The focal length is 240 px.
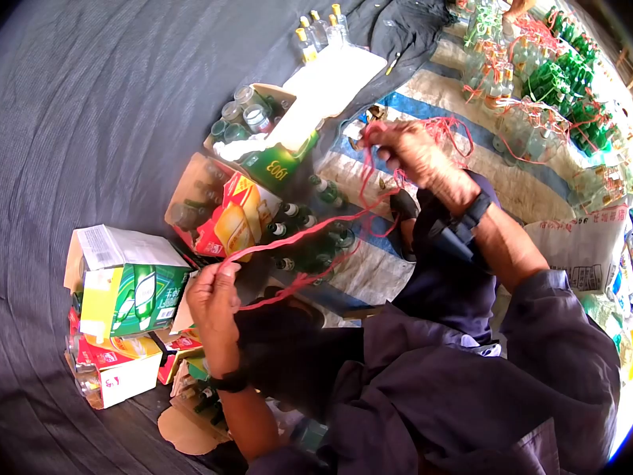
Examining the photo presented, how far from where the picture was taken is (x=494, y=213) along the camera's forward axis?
0.864 ft

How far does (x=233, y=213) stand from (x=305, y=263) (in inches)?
10.82

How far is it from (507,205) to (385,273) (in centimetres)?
56.2

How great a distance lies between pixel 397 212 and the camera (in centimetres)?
75.6

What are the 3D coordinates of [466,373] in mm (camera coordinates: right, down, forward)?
(189, 169, 227)

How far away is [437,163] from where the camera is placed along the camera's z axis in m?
0.28

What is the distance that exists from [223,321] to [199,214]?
1.958 ft

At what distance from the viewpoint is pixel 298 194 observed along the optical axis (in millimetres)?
947

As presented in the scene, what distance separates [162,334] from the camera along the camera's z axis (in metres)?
0.70

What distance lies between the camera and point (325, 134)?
0.93 meters

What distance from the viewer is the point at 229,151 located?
0.68 meters

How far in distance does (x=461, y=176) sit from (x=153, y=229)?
0.95 meters

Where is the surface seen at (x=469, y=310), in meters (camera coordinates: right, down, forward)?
(0.271, 0.128, 0.357)

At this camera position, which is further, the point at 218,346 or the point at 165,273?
the point at 165,273

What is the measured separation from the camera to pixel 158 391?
638 millimetres

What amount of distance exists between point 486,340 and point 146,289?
2.780ft

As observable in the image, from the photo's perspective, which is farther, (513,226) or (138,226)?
(138,226)

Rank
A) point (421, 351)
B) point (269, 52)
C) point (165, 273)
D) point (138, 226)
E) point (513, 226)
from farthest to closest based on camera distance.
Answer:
point (269, 52) > point (138, 226) > point (165, 273) > point (421, 351) > point (513, 226)

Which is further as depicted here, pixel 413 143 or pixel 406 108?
pixel 406 108

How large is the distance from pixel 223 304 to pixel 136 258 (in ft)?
1.43

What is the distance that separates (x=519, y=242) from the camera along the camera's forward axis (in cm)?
24.6

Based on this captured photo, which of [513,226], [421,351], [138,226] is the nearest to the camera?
[513,226]

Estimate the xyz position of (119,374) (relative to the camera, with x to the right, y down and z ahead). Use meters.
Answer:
(-0.594, 0.419, 0.467)
